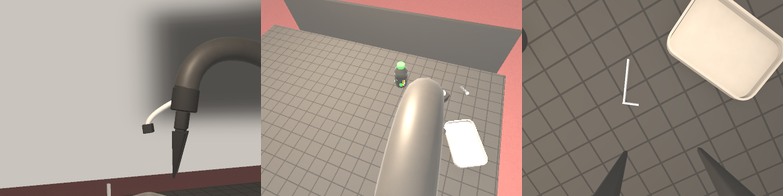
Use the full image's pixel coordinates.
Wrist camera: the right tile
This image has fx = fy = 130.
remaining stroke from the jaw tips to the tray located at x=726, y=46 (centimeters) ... 12.0
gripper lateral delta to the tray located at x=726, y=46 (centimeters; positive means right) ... 11.5
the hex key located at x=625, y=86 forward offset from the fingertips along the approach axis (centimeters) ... 11.9
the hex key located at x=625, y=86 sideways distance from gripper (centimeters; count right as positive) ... -5.2
